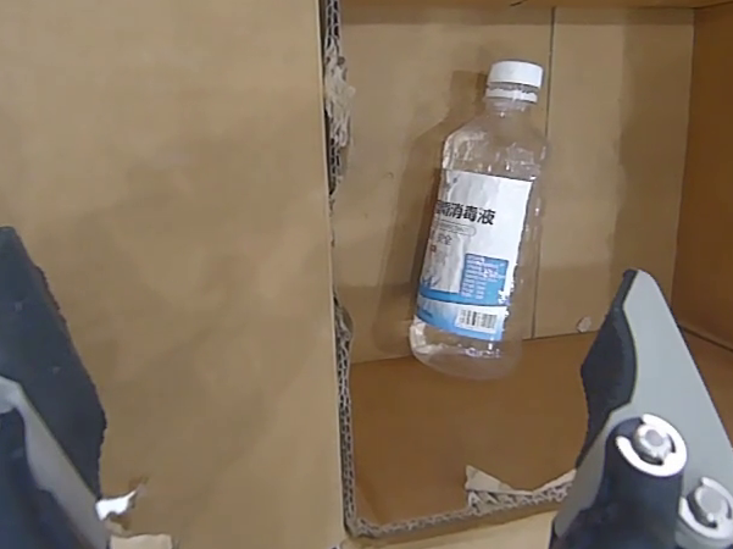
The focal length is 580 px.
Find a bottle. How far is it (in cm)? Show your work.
Location: (465, 328)
Opposite edges: (459, 375), (518, 61)
Span in the image = √((518 - 459)² + (375 - 61)²) = 319 px
True span ≈ 18.1 cm
Depth = focal length × true span / span in the image = 580 × 18.1 / 319 = 32.9 cm
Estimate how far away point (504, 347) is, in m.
0.333
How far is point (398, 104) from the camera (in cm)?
34.9
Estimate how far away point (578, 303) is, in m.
0.408
